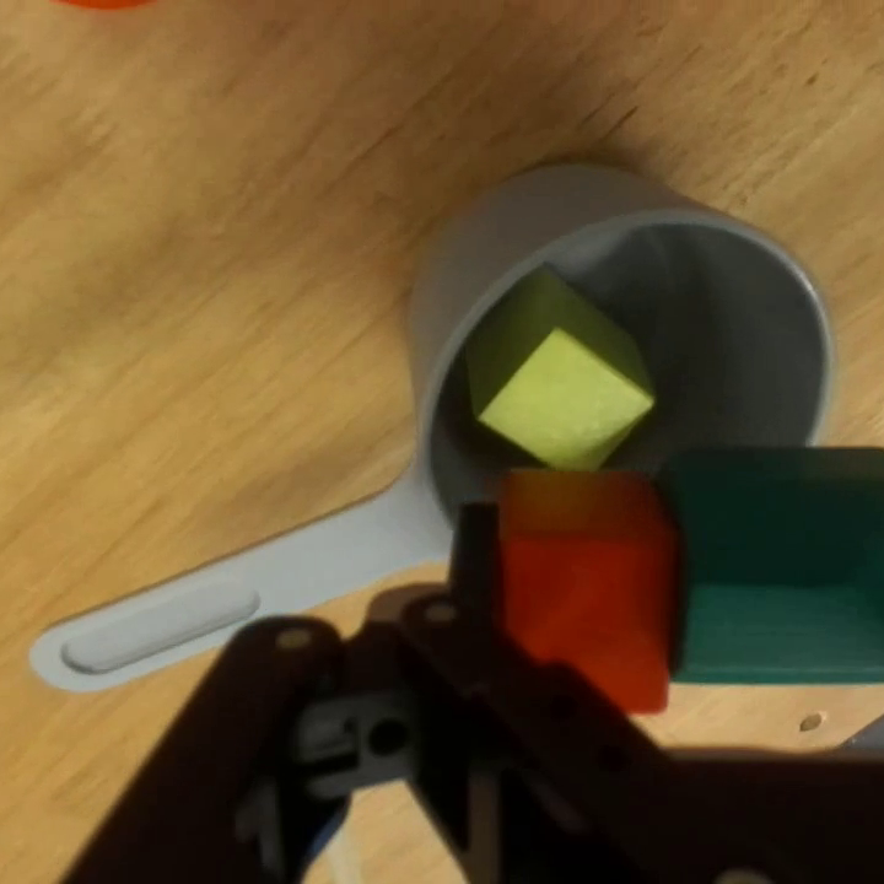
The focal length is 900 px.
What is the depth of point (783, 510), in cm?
14.0
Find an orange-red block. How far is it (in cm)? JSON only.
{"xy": [589, 544], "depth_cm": 14.0}
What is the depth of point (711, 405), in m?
0.21
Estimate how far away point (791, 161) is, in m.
0.22
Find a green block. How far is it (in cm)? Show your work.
Pixel: (808, 542)
Edge pixels: (797, 449), (800, 683)
Size in the image = √((800 − 797)² + (683 − 449)²) = 234 px
Real size ≈ 3.8 cm
Distance from the camera = focal length × real size / size in the image = 900 × 3.8 / 234 = 14.6 cm
